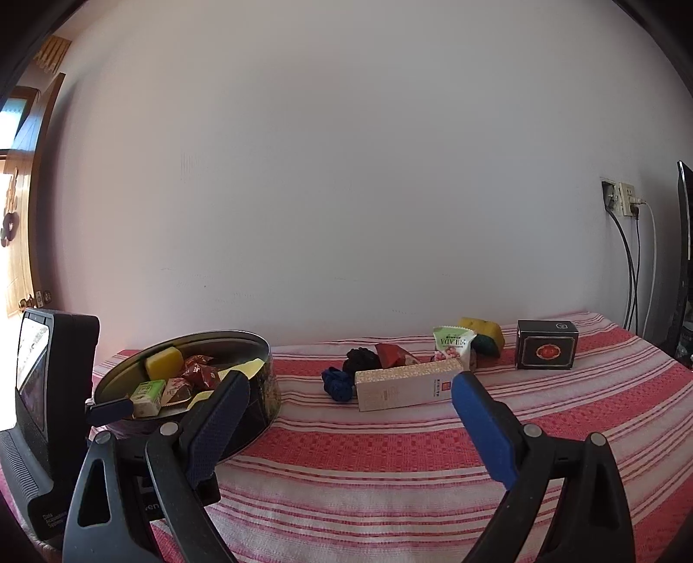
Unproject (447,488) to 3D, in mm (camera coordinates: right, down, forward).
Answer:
(77, 150, 160)

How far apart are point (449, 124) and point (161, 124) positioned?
2.023 feet

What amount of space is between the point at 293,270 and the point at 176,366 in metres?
0.264

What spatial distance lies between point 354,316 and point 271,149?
0.340 metres

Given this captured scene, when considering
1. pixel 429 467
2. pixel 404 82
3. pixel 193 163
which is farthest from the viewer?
pixel 193 163

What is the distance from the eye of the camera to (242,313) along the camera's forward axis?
48.9cm

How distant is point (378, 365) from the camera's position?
0.307 m

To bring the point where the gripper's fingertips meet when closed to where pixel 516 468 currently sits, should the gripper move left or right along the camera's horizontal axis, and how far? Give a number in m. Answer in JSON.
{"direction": "right", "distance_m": 0.047}

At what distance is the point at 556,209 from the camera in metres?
0.398

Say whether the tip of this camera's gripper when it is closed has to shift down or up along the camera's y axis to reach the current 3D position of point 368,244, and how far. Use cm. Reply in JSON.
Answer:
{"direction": "up", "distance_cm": 12.7}

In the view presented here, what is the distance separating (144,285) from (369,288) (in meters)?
0.520

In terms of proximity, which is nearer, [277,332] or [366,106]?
[366,106]

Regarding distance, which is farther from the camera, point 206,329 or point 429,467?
point 206,329

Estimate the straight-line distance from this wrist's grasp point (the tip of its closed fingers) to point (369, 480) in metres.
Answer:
0.128

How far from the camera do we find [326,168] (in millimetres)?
416

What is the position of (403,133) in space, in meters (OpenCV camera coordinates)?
(0.094, -0.286, 0.392)

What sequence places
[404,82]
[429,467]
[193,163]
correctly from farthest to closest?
1. [193,163]
2. [404,82]
3. [429,467]

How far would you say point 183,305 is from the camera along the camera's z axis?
1.623 ft

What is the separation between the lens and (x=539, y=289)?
439 millimetres

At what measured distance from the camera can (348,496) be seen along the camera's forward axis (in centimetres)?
16.8

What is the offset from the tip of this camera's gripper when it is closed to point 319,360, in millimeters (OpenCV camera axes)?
(-50, 66, 296)

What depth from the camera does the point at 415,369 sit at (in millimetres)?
283

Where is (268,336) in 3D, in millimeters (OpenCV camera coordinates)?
(-156, 75, 496)

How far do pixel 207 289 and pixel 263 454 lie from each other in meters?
0.372

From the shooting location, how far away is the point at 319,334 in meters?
0.488

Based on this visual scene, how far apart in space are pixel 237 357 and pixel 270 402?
15.9 centimetres

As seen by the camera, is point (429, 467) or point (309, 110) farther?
point (309, 110)
